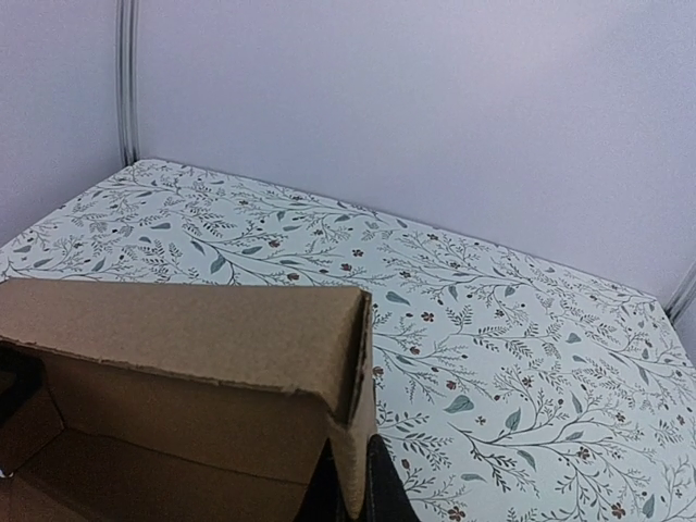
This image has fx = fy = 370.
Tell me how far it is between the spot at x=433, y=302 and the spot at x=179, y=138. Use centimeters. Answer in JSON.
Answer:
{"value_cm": 56.7}
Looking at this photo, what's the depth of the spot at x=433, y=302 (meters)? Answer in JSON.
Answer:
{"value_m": 0.459}
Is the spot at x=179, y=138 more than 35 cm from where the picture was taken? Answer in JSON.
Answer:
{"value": true}
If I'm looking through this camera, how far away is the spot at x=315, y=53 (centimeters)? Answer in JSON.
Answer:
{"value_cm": 52.2}
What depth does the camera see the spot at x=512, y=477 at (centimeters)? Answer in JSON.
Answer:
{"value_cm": 27.3}
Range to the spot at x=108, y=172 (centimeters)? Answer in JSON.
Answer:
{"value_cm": 65.5}
